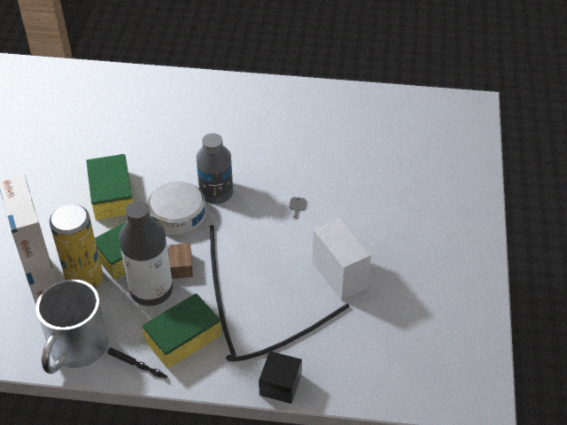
Q1. What's the depth to the can at (76, 244)? Report lengths in meters.
A1. about 1.23 m

Q2. What's the depth to the mug at (66, 312)? Report lengths in meters.
A2. about 1.25 m

Q3. What's the depth to the block at (181, 260)? Report lengths in meters.
A3. about 1.31 m

Q4. What's the depth to point (116, 210)? Report lengths in meters.
A4. about 1.39 m

Q5. What's the depth to point (289, 341)? Report lengths in meters.
A5. about 1.25 m

